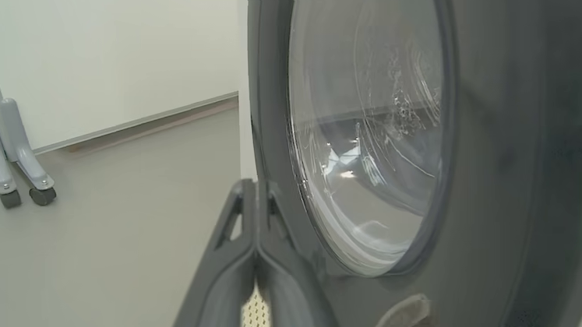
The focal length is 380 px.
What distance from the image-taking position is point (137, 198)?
87.7 cm

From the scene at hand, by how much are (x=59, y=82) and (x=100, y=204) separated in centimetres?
36.3

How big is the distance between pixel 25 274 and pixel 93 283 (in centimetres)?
13.5

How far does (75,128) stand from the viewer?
1018mm

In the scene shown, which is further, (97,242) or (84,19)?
(84,19)

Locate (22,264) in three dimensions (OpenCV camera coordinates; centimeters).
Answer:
(-50.9, 19.4, 67.5)

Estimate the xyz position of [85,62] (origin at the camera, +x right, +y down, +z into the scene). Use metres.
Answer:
(-0.548, -0.270, 0.963)

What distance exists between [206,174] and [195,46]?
434 millimetres

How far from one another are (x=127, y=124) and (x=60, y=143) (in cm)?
19.6

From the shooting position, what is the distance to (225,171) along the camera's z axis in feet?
3.292

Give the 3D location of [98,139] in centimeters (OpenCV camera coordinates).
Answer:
(-58.8, -7.2, 111.6)

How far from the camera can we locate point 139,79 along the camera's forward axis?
1.083 metres

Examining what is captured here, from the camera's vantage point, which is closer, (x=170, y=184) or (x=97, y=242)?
(x=97, y=242)

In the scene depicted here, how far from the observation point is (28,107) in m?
0.915

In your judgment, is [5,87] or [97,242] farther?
[5,87]

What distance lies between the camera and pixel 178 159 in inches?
41.02

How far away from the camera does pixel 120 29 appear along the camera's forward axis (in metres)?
0.988

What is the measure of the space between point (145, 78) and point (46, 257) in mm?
591

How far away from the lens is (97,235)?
2.499ft

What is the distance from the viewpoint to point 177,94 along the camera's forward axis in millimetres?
1186

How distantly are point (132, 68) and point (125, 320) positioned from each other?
72.4 cm
